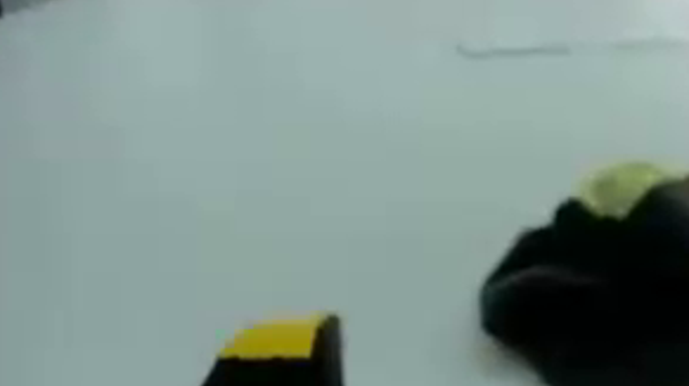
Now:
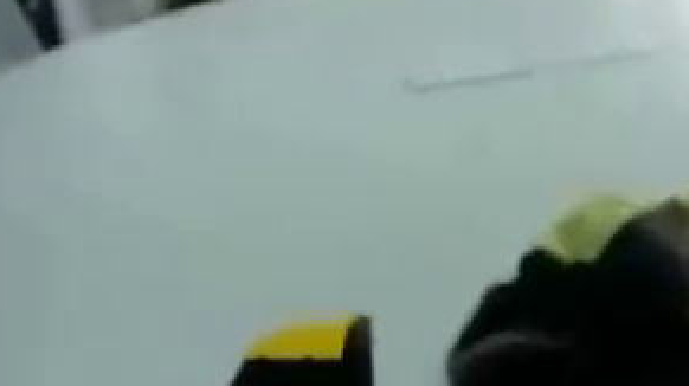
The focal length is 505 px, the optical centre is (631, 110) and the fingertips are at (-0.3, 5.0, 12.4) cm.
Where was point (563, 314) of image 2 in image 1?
[590, 259]
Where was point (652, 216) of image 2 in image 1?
[678, 185]
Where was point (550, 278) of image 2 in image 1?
[582, 227]
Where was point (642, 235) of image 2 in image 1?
[667, 200]
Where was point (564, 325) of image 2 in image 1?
[591, 268]
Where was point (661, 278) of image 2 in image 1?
[681, 239]
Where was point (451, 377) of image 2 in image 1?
[483, 307]
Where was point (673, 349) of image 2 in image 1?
[686, 306]
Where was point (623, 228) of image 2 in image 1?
[651, 192]
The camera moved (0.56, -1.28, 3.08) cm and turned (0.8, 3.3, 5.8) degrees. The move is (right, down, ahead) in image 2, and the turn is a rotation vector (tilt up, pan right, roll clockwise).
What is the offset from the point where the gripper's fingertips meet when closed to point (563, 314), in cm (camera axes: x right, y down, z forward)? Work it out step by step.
In image 1: (590, 259)
Lens distortion: too large to triangulate
Estimated depth ≈ 22.7 cm
Right of the camera ≈ -3.3 cm
Down from the camera ≈ 9.8 cm
Offset = (right, down, depth) - fingertips = (-3.3, 9.8, 22.7) - (-0.3, 5.0, 12.4) = (-3.0, 4.8, 10.3) cm
If I closed now, would that point be between the fingertips? no
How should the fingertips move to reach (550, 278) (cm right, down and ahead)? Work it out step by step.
In image 1: (582, 227)
Lens distortion: too large to triangulate
Estimated depth ≈ 24.8 cm
Right of the camera ≈ -4.2 cm
Down from the camera ≈ 8.7 cm
Offset = (right, down, depth) - fingertips = (-4.2, 8.7, 24.8) - (-0.3, 5.0, 12.4) = (-3.9, 3.7, 12.4) cm
If I closed now, would that point be between the fingertips? no
